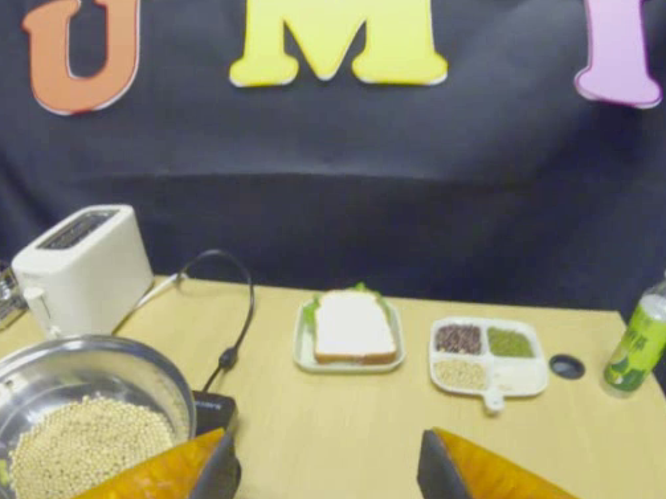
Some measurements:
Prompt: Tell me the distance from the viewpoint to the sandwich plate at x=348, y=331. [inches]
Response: The camera is 22.1 in from the sandwich plate at x=348, y=331.

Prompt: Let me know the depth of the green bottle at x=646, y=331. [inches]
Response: Around 15.6 in.

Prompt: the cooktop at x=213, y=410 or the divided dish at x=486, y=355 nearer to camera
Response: The cooktop is closer.

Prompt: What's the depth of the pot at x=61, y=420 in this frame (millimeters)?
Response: Close to 358 mm.

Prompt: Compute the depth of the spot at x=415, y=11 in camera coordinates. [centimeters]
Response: It's about 59.6 cm away.

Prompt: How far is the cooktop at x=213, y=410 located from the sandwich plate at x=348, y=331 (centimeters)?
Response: It's about 22.3 cm.

